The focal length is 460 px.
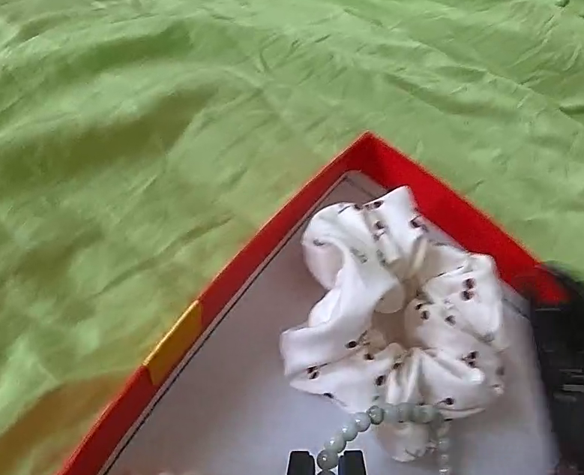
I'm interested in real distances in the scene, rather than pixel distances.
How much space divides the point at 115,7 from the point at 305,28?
12.5 cm

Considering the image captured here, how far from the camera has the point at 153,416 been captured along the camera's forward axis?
0.132 metres

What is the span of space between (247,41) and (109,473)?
224mm

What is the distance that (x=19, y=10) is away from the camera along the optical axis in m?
0.221

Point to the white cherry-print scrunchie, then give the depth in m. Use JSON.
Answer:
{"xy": [392, 324], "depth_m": 0.146}

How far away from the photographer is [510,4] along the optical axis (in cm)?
34.7

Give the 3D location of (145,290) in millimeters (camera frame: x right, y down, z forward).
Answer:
(-53, 17, 161)

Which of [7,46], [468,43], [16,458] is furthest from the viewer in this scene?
[468,43]

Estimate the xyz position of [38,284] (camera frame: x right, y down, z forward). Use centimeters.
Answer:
(-8.9, 1.2, 14.5)

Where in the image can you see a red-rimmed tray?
(256, 263)

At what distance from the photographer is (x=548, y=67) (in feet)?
1.166

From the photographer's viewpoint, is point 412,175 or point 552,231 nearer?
point 412,175

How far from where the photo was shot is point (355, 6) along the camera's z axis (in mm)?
331

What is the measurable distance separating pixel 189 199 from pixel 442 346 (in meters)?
0.115

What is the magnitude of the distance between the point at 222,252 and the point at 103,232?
48 millimetres

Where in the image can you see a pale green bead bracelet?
(410, 418)

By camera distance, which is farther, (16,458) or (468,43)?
(468,43)

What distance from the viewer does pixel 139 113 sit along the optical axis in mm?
193

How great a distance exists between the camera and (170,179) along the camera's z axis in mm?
189

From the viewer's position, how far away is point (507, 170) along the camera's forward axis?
0.892 ft
